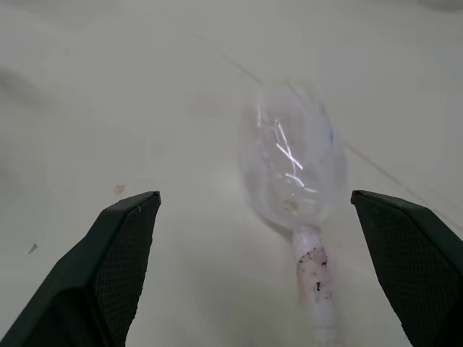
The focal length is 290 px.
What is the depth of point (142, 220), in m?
0.085
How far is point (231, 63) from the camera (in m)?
0.298
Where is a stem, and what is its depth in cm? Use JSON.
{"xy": [315, 277], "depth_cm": 13.7}
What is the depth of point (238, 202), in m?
0.193
